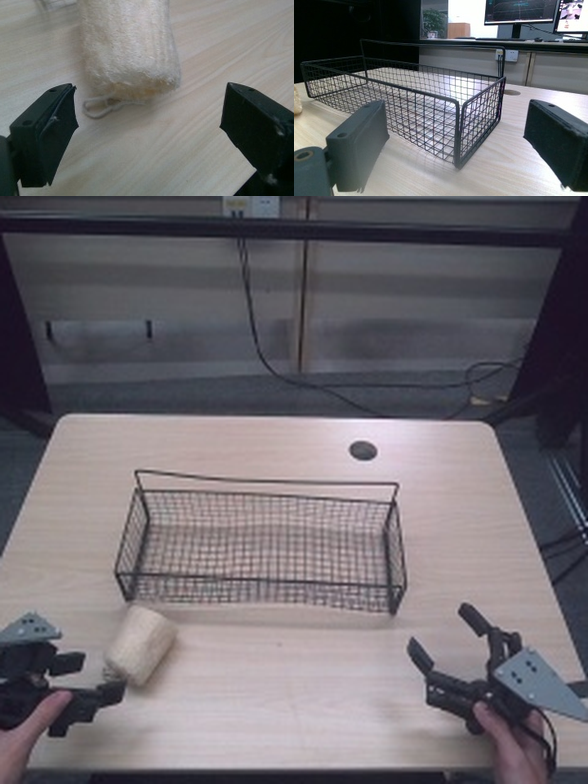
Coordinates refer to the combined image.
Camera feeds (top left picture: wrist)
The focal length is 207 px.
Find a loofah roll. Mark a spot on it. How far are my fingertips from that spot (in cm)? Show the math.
Where the fingertips would meet: pixel (146, 96), depth ≈ 11.4 cm
Loofah roll: pixel (127, 35), depth ≈ 11.4 cm
Forward = object depth − fingertip depth = 11.4 − 11.4 = 0.0 cm
Right of the fingertips ≈ -1.0 cm
Down from the fingertips ≈ -3.4 cm
Distance = √(forward² + right² + down²) = √(0.0² + (-1.0)² + (-3.4)²) = 3.5 cm
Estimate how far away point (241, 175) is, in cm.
16.1
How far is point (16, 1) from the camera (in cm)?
16.7
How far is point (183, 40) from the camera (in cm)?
19.9
